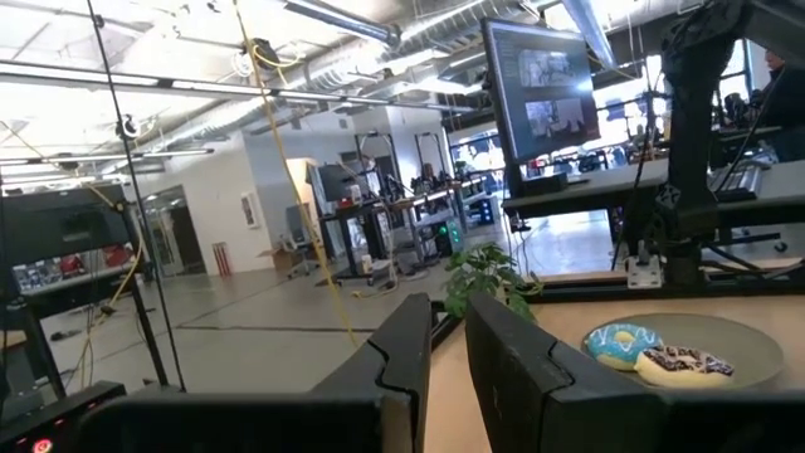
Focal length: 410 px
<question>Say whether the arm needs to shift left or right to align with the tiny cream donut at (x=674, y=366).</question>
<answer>right</answer>
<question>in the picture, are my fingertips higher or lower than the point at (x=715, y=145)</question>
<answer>lower</answer>
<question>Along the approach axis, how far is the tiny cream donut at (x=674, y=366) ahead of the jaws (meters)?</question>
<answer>0.245</answer>
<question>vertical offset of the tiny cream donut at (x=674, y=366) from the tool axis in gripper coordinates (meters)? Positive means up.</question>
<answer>-0.217</answer>
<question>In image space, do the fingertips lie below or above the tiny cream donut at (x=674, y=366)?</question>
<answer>above</answer>
